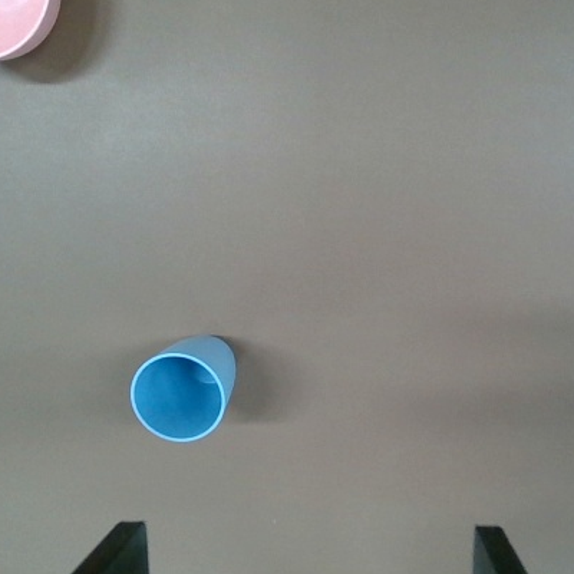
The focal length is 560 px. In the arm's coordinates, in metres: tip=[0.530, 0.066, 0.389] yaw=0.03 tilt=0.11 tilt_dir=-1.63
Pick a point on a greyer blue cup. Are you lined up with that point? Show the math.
Greyer blue cup: at (184, 385)
Spot straight below the gripper: (340, 306)
Error right in the picture ≈ -0.154 m
Error up in the picture ≈ -0.072 m
Picture right, in the arm's axes = (cos(yaw), sin(yaw)) = (cos(0.03), sin(0.03)) = (1.000, 0.030)
Picture up, in the arm's axes = (-sin(yaw), cos(yaw)) = (-0.030, 1.000)
Move = error right · picture right + error up · picture up = -0.154 · (1.000, 0.030) + (-0.072) · (-0.030, 1.000) = (-0.152, -0.077) m
Goal = tip + move = (0.530, 0.066) + (-0.152, -0.077) = (0.378, -0.011) m
Length of the move = √((-0.152)² + (-0.077)²) = 0.170 m
Lined up (within 0.02 m)? 0.170 ≥ 0.02, so no
